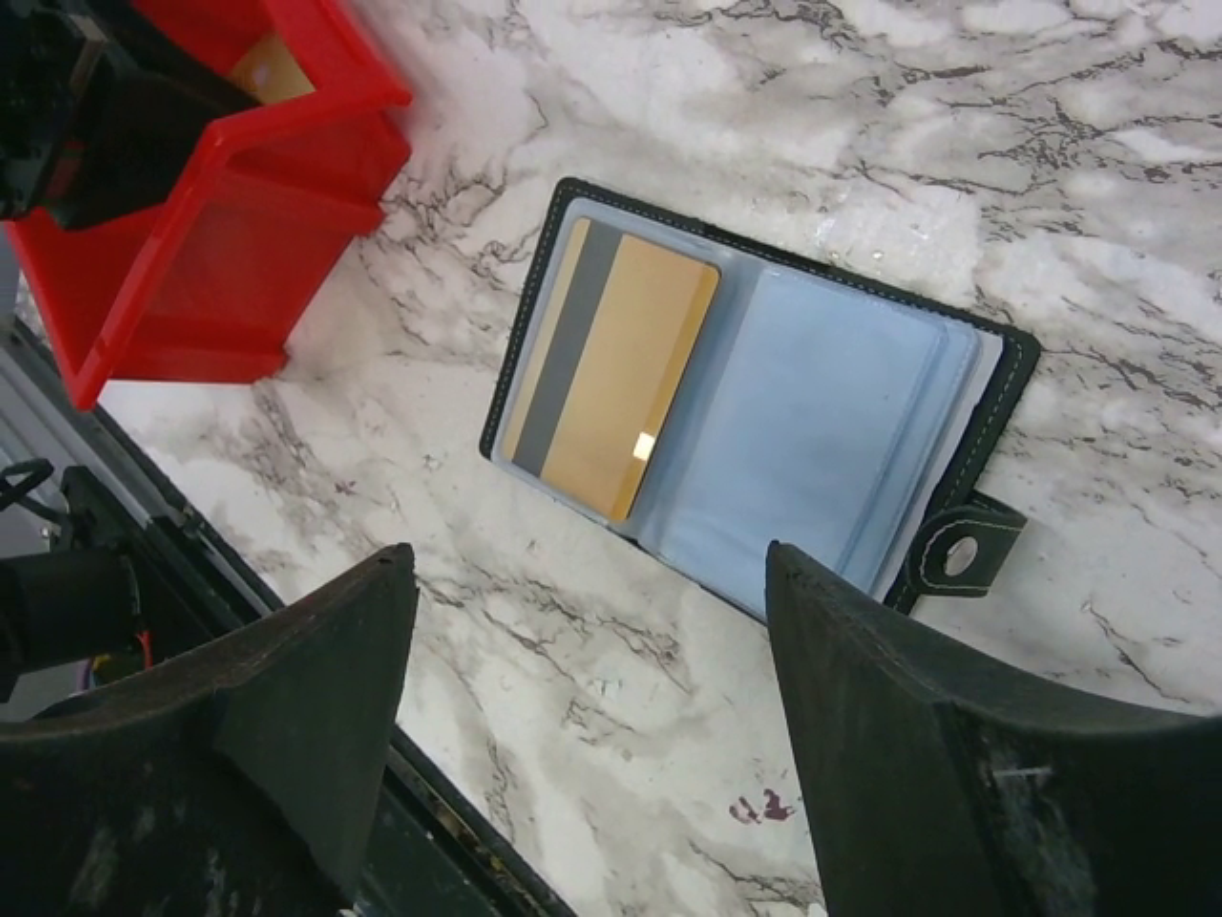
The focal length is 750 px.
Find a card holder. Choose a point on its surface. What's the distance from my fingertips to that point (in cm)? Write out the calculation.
Where the fingertips would meet: pixel (587, 562), depth ~ 14.9 cm
Card holder: pixel (718, 392), depth ~ 22.3 cm
Forward = object depth - fingertip depth = 22.3 - 14.9 = 7.4 cm
Right of the fingertips ~ 3.6 cm
Down from the fingertips ~ -4.1 cm
Straight-line distance = sqrt(forward**2 + right**2 + down**2) = sqrt(7.4**2 + 3.6**2 + (-4.1)**2) = 9.2 cm
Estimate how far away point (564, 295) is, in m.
0.246
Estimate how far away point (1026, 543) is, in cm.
19.1
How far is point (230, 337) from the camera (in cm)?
32.0
